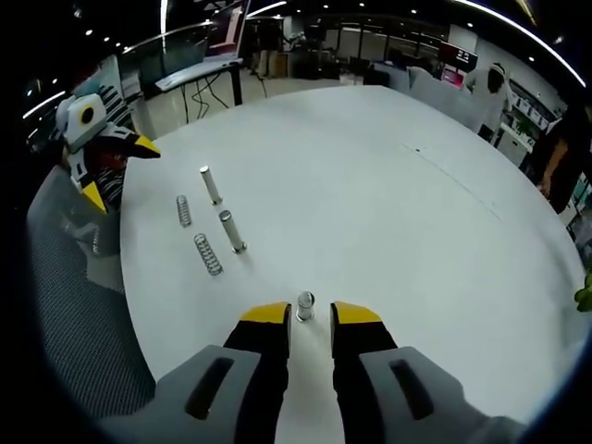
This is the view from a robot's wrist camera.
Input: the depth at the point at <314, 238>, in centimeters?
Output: 22.5 centimeters.
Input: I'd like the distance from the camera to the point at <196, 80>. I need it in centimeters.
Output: 39.5 centimeters.
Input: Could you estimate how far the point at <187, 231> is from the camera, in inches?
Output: 8.9 inches.
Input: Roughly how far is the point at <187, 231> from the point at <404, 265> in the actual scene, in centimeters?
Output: 27.4 centimeters.
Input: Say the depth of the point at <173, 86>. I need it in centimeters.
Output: 35.7 centimeters.
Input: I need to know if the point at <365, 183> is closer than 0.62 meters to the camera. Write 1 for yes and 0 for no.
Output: 1
